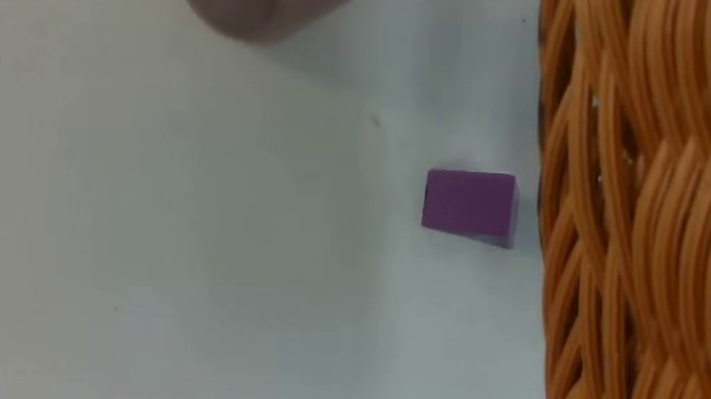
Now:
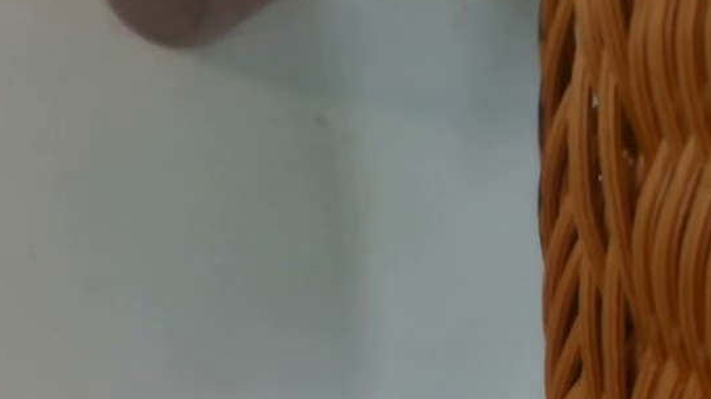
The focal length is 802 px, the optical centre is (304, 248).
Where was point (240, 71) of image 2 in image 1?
[302, 68]
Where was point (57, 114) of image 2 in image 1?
[124, 98]
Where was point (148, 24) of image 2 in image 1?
[219, 15]
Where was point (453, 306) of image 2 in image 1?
[493, 316]
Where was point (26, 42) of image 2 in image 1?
[100, 25]
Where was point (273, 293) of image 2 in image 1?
[319, 289]
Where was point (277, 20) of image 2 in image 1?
[341, 20]
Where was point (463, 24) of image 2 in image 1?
[523, 36]
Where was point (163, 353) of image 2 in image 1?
[209, 340]
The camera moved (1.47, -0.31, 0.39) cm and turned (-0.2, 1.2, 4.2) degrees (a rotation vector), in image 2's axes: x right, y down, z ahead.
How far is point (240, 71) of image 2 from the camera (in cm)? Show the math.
Match in image 1: (302, 68)
Lens distortion: small
Without the rotation = (302, 68) rotated by (0.2, -1.2, -4.2) degrees = (272, 66)
Shift in x = 272 − 240 = 32 px
Pixels from centre = 272 − 304 = -32 px
Depth = (focal length × move right − pixels from centre × move ahead) / shift = (802 × 1.47 − (-32) × 0.39) / 32 = (1178.94 − (-12.48)) / 32 = 1191.42 / 32 = 37.2 cm
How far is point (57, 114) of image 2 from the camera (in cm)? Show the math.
Match in image 1: (124, 98)
Lens distortion: small
Without the rotation = (124, 98) rotated by (0.2, -1.2, -4.2) degrees = (95, 109)
Shift in x = 95 − 57 = 38 px
Pixels from centre = 95 − 304 = -209 px
Depth = (focal length × move right − pixels from centre × move ahead) / shift = (802 × 1.47 − (-209) × 0.39) / 38 = (1178.94 − (-81.51)) / 38 = 1260.45 / 38 = 33.2 cm
